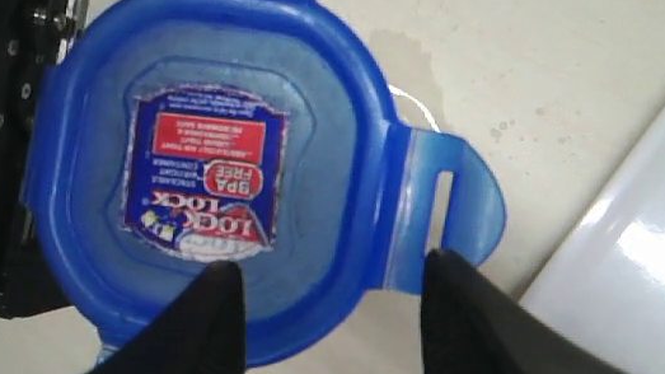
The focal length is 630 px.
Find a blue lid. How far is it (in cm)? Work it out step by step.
Location: (219, 122)
Endpoints: (105, 12), (344, 317)
Apparent span = √((344 − 105)² + (317 − 12)²) = 387 px
Physical span ≈ 9.2 cm
Depth = focal length × physical span ÷ apparent span = 630 × 9.2 ÷ 387 = 15.0 cm
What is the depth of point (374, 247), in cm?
13.9
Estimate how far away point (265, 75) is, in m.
0.143
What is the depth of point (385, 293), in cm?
31.5
